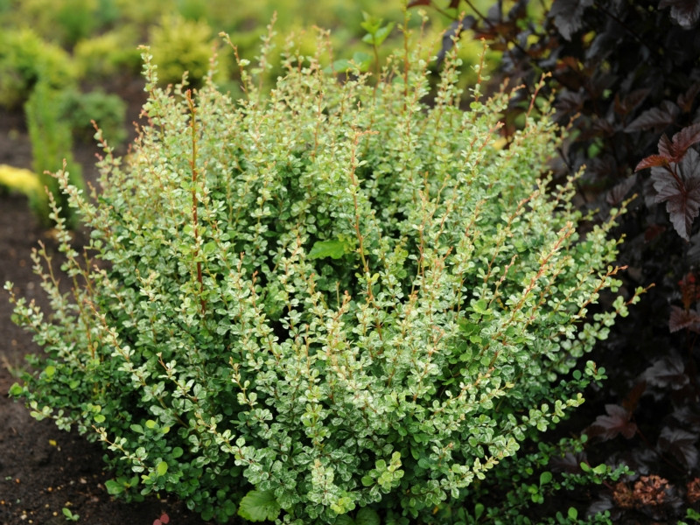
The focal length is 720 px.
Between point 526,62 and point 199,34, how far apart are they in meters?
5.27

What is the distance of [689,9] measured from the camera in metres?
2.49

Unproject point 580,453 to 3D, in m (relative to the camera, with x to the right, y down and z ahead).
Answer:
(0.88, 0.73, 2.75)

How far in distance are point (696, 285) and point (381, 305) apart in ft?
4.37

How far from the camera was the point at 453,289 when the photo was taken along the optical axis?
234 centimetres

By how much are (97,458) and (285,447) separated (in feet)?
3.68

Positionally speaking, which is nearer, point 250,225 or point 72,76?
point 250,225

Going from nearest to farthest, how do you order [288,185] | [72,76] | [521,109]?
[288,185] → [521,109] → [72,76]

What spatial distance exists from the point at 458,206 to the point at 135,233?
3.83ft

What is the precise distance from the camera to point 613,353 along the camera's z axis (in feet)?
10.4

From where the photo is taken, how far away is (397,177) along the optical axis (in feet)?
9.05

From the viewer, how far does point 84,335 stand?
112 inches

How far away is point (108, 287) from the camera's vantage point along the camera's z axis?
2.57m

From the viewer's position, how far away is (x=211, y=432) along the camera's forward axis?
7.47 feet

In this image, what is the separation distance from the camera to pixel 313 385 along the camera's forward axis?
6.95 feet

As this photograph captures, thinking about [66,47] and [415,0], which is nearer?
[415,0]

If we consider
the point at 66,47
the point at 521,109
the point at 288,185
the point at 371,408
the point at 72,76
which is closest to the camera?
the point at 371,408

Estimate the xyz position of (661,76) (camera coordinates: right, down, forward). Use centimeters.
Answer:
(132, -78, 302)

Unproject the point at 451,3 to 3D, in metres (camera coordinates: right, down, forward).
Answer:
(0.44, -1.13, 3.11)

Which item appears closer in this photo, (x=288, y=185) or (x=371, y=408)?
(x=371, y=408)

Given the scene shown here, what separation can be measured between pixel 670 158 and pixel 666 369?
90 cm

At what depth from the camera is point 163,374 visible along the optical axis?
2.48 meters

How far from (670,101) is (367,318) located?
1769mm
